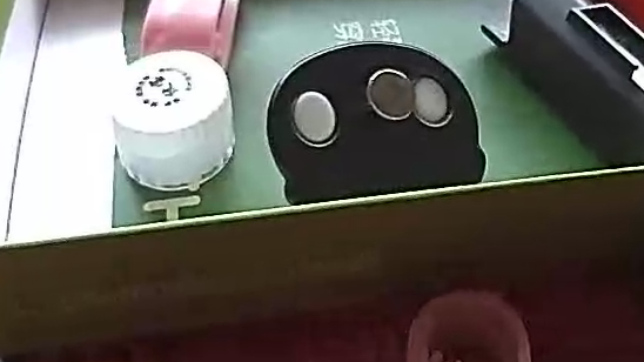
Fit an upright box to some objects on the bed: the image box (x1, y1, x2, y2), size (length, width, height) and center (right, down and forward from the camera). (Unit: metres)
- white cylinder: [112, 51, 234, 192], [0.025, 0.024, 0.022], [-0.032, -0.011, 0.160] m

